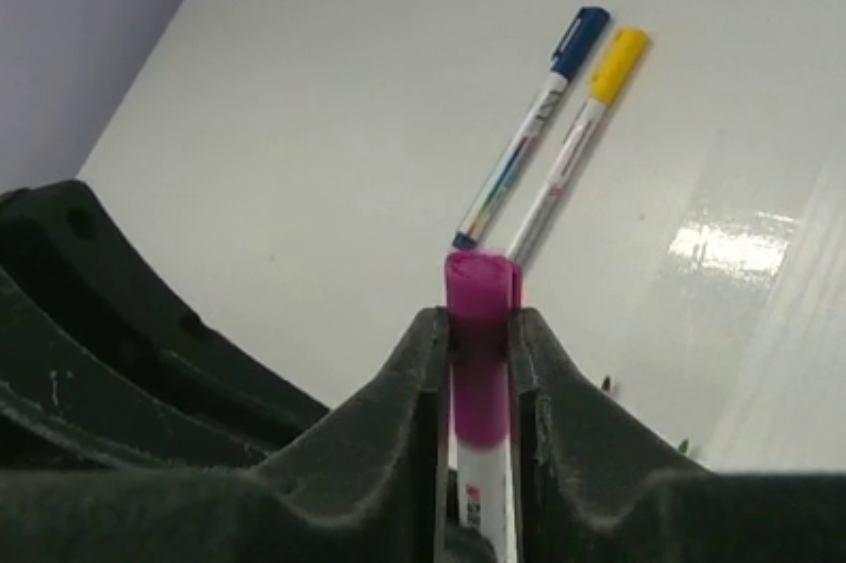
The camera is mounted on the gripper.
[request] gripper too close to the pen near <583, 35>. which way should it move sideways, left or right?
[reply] Left.
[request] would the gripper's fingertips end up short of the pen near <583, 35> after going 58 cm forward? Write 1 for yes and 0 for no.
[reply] 0
